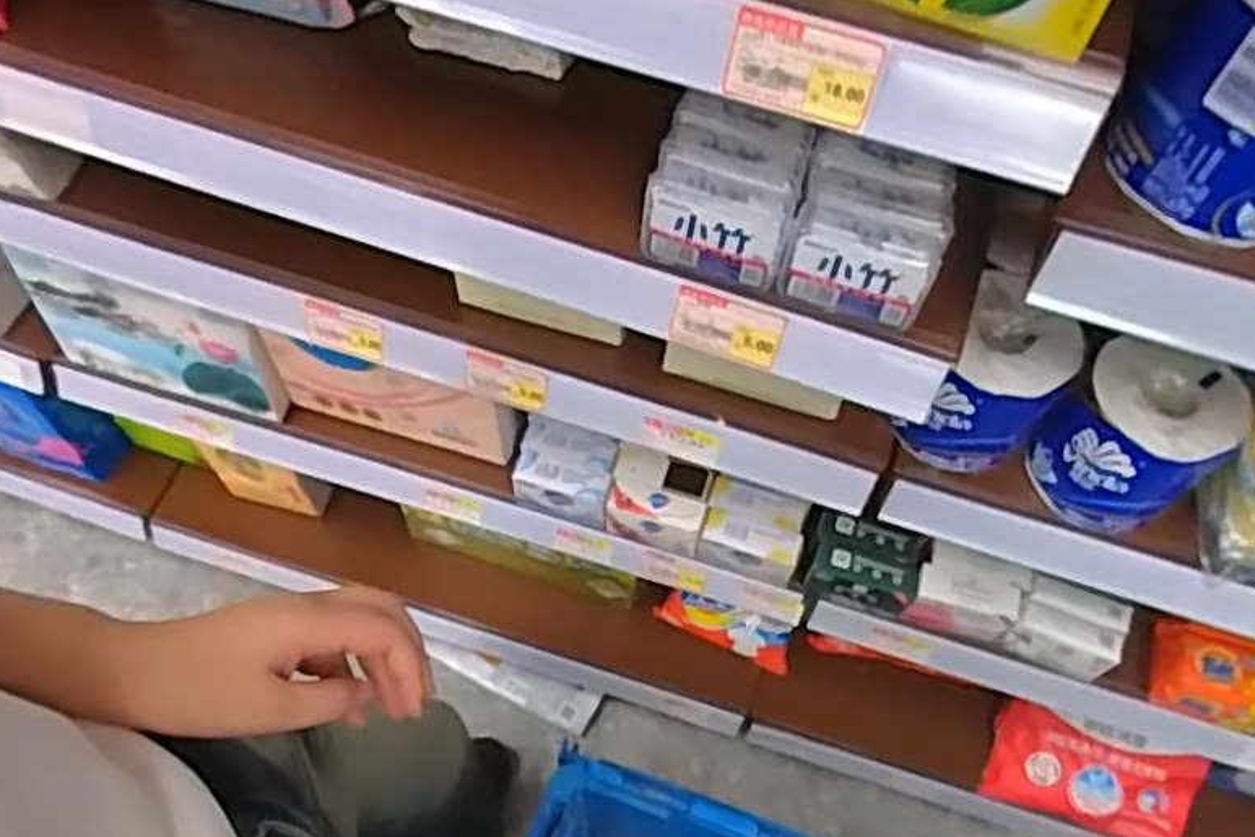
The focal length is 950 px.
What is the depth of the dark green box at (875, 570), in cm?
96.1
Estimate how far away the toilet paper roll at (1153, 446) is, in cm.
69.1
